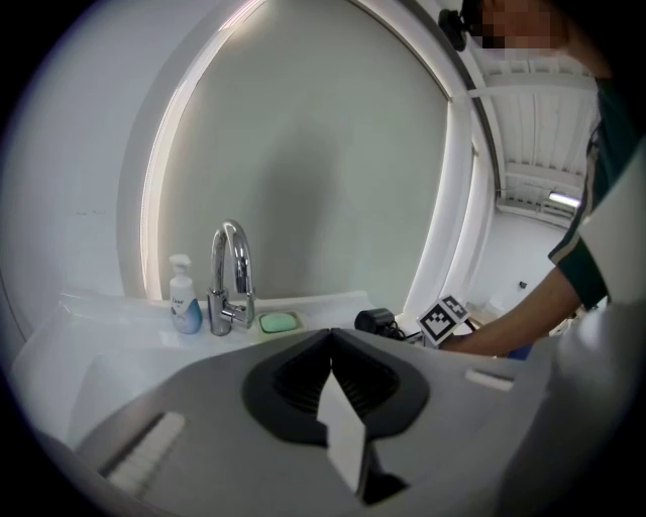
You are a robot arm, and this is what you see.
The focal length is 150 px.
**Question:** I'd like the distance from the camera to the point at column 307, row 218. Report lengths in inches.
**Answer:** Looks like 21.0in.

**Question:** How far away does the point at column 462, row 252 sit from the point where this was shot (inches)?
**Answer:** I'd estimate 58.8in.

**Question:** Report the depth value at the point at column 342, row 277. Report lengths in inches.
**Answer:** Approximately 27.8in.

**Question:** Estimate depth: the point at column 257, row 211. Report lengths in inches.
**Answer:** 17.4in.

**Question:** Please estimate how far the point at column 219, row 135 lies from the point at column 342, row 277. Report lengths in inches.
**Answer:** My estimate is 27.8in.

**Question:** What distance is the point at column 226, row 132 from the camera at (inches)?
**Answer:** 12.6in.

